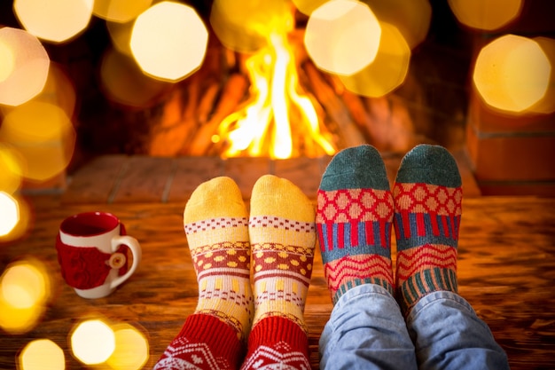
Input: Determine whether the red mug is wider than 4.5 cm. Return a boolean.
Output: true
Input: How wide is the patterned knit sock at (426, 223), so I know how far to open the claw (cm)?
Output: 8.5 cm
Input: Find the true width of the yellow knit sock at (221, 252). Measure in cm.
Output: 7.6 cm
